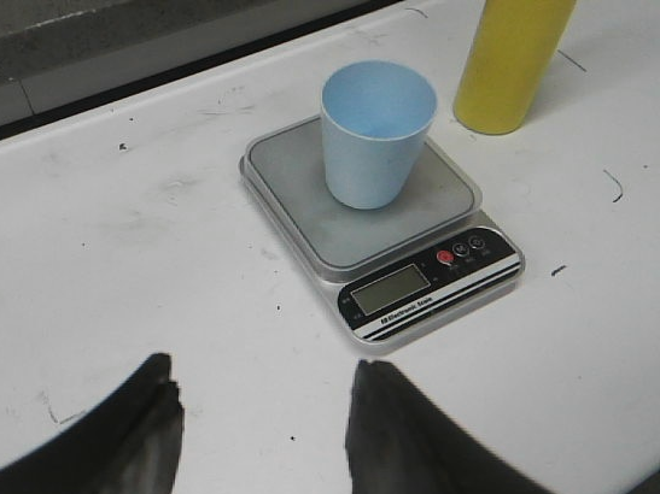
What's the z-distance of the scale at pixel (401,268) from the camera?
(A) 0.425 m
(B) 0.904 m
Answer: (A)
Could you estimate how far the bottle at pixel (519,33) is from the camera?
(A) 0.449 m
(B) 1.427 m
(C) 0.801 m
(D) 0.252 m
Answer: (A)
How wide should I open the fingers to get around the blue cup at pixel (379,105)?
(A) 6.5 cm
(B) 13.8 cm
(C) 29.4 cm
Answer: (A)
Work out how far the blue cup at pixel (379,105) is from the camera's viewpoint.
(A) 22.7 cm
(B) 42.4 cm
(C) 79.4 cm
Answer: (B)
